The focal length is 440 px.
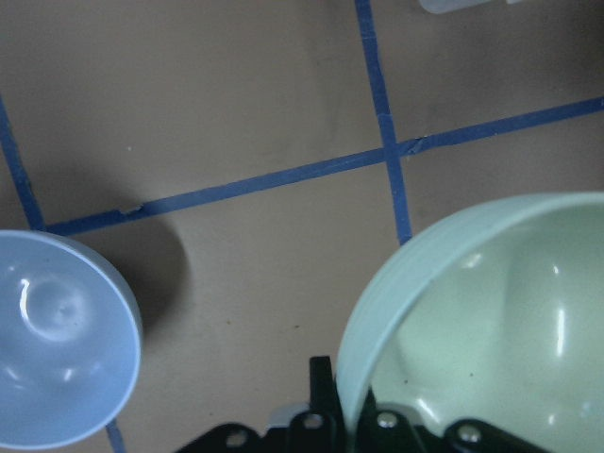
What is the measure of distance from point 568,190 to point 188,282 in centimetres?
28.4

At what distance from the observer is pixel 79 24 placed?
270 mm

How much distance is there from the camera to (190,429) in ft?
1.092

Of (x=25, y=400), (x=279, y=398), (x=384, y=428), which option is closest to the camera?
(x=384, y=428)

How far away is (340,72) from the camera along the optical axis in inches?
11.45

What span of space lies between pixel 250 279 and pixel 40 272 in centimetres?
13.9

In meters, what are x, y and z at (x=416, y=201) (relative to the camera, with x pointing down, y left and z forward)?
(-0.018, -0.080, 0.314)

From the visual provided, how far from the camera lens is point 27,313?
296 millimetres

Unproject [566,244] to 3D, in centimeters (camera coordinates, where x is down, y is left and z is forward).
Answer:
(0.7, -9.3, 15.6)

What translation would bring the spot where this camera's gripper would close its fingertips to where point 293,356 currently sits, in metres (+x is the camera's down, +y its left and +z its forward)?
(0.040, 0.019, 0.169)

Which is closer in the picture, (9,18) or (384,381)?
(384,381)

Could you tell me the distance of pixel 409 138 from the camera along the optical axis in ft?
0.998

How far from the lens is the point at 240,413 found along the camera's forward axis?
13.16 inches

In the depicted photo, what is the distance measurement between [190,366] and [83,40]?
231 millimetres

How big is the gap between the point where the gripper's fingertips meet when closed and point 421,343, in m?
0.036

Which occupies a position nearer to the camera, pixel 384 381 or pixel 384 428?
pixel 384 428

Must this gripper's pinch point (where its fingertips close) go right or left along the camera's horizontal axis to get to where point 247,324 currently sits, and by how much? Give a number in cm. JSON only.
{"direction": "left", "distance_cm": 5.3}

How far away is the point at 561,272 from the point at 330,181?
0.556 ft

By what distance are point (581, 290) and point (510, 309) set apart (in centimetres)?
2.6

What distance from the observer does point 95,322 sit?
0.294m

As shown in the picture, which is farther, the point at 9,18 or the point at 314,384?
the point at 9,18

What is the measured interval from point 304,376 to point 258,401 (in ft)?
0.132

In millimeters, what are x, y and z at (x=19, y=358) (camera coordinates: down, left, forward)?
(90, 194, 298)

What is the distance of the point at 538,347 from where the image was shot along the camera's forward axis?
0.169 metres

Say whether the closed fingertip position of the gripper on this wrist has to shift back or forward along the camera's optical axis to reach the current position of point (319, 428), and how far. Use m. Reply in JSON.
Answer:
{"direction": "back", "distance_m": 0.050}

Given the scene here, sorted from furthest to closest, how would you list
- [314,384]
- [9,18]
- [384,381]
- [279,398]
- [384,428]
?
[279,398], [9,18], [384,381], [314,384], [384,428]

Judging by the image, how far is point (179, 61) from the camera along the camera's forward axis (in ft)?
0.918
